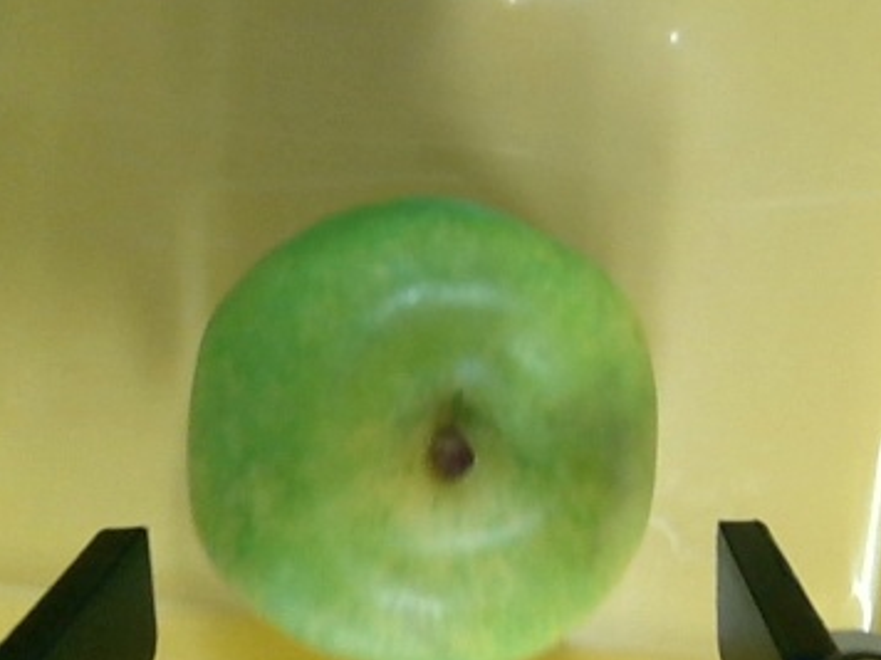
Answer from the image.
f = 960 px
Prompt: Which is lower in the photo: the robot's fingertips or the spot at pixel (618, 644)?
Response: the spot at pixel (618, 644)

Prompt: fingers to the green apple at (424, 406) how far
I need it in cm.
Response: 4.0 cm

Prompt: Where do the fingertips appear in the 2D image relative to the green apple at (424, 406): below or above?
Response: below

